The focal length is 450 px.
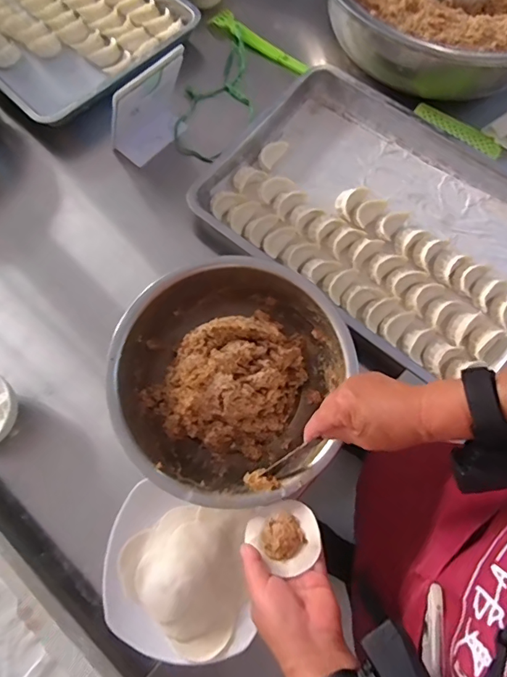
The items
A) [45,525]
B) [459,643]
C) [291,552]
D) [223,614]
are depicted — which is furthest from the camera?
[45,525]

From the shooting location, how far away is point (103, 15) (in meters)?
0.755

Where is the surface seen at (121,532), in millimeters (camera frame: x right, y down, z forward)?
(-150, 216, 532)

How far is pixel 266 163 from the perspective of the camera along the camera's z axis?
67.9cm

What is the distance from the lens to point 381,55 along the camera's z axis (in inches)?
28.91

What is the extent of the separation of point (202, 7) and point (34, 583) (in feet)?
3.002

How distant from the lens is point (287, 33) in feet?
2.874

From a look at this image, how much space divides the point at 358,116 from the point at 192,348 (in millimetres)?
470

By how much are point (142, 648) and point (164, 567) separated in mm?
80

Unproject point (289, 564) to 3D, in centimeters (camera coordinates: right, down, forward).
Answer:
(3.5, 21.6, 46.1)

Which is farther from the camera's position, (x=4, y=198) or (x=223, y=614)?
(x=4, y=198)

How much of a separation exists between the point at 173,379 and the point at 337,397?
209mm

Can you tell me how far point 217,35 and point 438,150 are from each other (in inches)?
17.72

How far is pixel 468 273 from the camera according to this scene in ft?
2.056

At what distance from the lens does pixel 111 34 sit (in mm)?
747

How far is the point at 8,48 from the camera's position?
0.736 metres

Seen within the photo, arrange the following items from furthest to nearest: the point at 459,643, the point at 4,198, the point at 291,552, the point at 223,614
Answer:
the point at 4,198 → the point at 223,614 → the point at 291,552 → the point at 459,643

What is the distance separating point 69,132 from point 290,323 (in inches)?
20.62

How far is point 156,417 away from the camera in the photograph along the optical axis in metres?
0.563

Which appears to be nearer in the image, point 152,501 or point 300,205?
point 152,501

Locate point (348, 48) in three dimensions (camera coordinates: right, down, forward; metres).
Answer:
(0.174, -0.533, 0.778)

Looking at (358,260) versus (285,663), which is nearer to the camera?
(285,663)

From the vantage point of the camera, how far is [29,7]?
2.487ft
